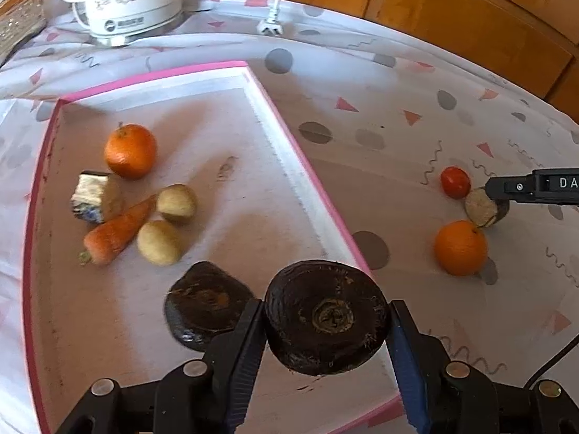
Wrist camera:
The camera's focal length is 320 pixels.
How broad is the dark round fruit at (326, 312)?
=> Around 1.6 in, I'd say.
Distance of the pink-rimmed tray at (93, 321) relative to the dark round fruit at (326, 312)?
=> That's roughly 5.5 in.
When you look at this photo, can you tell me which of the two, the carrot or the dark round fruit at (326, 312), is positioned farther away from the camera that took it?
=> The carrot lies farther out.
